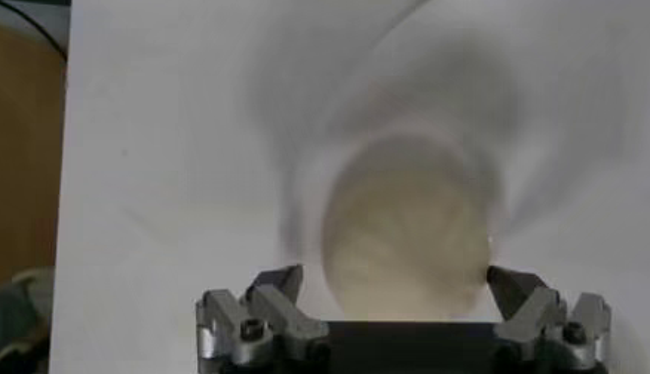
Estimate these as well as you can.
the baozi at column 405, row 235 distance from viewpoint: 223 mm
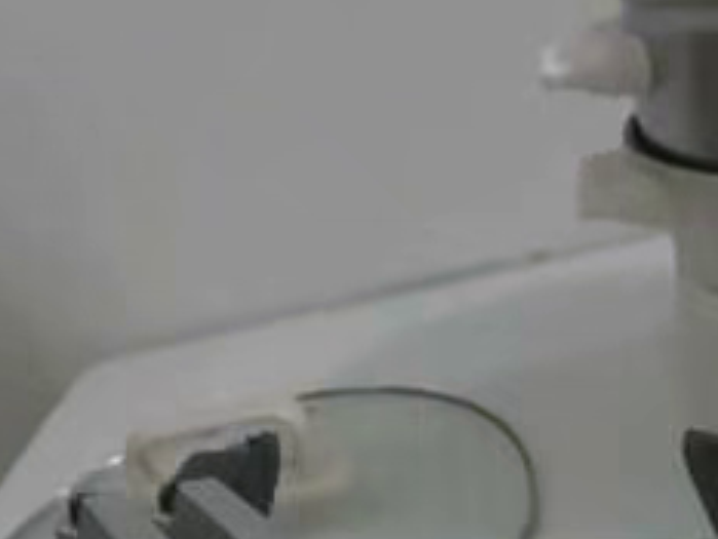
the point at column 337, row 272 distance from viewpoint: 787 mm
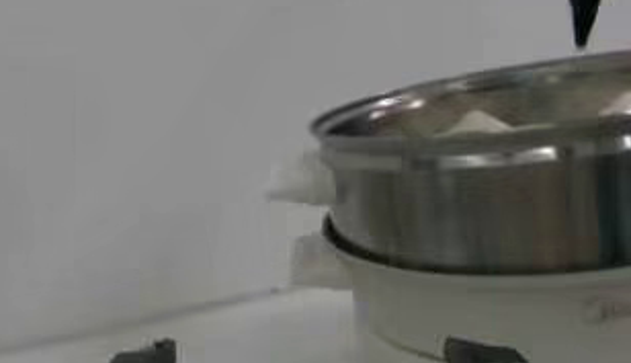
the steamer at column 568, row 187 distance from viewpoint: 318 mm
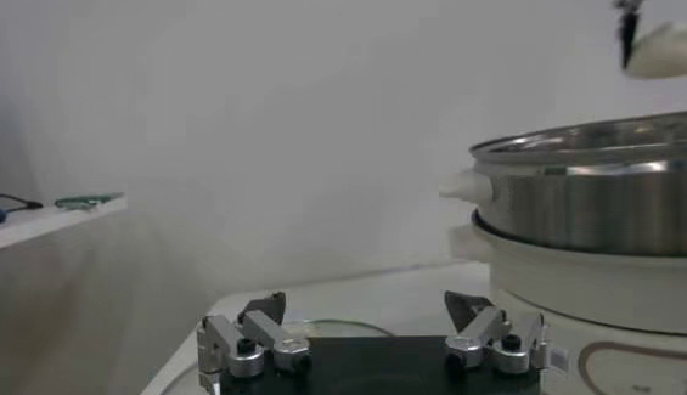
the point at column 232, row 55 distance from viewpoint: 663 mm
